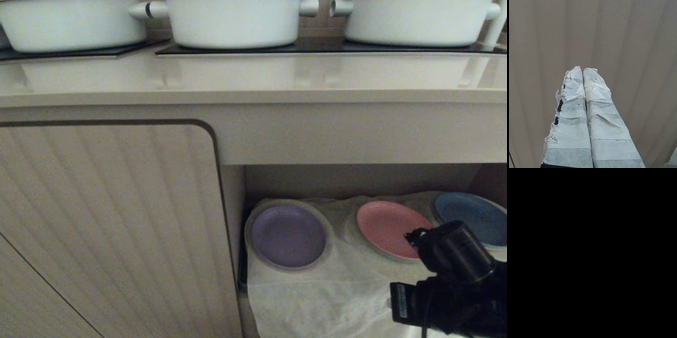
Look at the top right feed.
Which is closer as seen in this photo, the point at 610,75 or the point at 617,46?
the point at 617,46

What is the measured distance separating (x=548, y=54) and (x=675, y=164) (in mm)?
529

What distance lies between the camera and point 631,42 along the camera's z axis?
32.8 centimetres

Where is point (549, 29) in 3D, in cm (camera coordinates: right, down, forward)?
(-6.5, -7.9, 30.0)

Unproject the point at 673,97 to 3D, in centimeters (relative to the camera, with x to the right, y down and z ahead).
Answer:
(15.4, 2.6, 42.4)

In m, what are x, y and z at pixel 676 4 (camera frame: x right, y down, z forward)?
(0.109, -0.106, 0.295)

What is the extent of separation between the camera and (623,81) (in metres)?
0.382

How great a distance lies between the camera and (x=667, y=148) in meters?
0.583

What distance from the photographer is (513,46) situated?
12.32 inches

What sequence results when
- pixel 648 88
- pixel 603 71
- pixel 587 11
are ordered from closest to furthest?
pixel 587 11, pixel 603 71, pixel 648 88

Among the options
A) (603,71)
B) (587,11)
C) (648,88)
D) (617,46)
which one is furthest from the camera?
(648,88)

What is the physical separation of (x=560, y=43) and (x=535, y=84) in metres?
0.097

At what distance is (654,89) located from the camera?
0.404 metres

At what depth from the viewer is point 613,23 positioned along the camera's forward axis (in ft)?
0.997

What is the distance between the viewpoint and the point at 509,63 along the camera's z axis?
33.4 cm

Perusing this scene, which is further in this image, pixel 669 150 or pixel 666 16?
pixel 669 150

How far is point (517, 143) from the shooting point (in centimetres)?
50.1

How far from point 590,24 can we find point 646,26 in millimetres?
81

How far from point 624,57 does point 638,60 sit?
2.4cm

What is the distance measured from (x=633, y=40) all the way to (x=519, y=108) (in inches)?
10.05

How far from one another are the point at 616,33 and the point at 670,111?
0.232 m

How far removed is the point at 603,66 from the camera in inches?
13.93

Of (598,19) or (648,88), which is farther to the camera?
(648,88)
